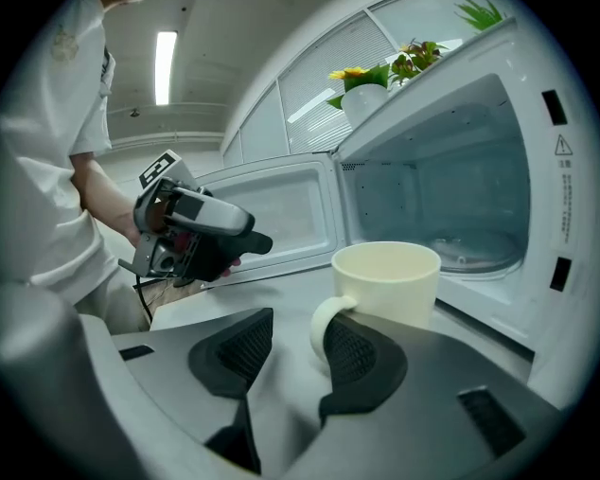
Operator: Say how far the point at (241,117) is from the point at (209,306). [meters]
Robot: 2.589 m.
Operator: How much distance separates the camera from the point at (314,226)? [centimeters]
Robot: 30.4 cm.
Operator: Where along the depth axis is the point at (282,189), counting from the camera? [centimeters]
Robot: 28.4 cm.
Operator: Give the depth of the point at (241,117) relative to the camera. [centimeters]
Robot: 169.7 cm.
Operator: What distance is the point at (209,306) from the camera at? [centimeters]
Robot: 21.6 cm.
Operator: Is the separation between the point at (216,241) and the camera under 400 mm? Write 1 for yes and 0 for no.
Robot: 1
